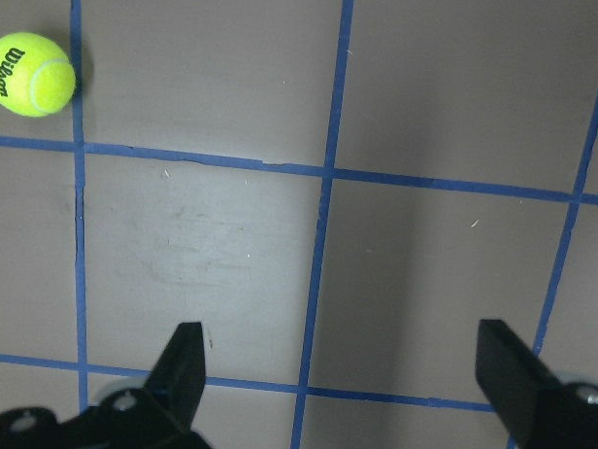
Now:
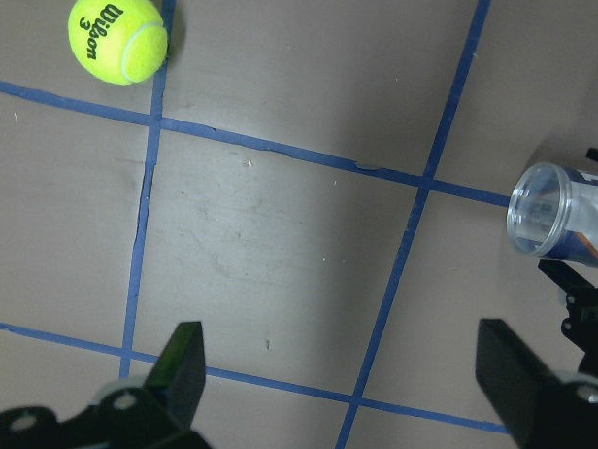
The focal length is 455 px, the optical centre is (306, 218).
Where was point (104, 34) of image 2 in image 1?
[10, 73]
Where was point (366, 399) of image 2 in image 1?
[312, 388]
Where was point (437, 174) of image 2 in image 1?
[336, 163]
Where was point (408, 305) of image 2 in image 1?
[334, 290]
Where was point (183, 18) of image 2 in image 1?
[90, 54]
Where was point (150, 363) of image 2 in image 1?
[106, 375]
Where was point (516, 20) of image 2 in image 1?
[380, 17]
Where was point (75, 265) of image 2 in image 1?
[25, 288]
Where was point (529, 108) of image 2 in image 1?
[408, 92]
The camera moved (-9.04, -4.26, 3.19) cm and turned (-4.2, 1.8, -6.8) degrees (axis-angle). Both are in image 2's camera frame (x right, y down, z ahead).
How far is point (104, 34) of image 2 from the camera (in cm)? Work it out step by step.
Same point in image 1: (10, 73)
Lens distortion: small
Corrected for the turn = (10, 73) rotated by (4.2, -1.8, 6.8) degrees = (2, -5)
Disparity in x = 2 - 104 = -102 px
Pixels from centre = 2 - 306 = -304 px
Depth = (focal length * move right - pixels from centre * move ahead) / disparity = (455 * (-9.04) - (-304) * 3.19) / (-102) = (-4113.2 - (-969.76)) / (-102) = -3143.44 / (-102) = 30.8 cm
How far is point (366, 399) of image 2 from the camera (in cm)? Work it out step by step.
Same point in image 1: (312, 388)
Lens distortion: small
Corrected for the turn = (312, 388) rotated by (4.2, -1.8, 6.8) degrees = (280, 350)
Disparity in x = 280 - 366 = -86 px
Pixels from centre = 280 - 306 = -26 px
Depth = (focal length * move right - pixels from centre * move ahead) / disparity = (455 * (-9.04) - (-26) * 3.19) / (-86) = (-4113.2 - (-82.94)) / (-86) = -4030.26 / (-86) = 46.9 cm
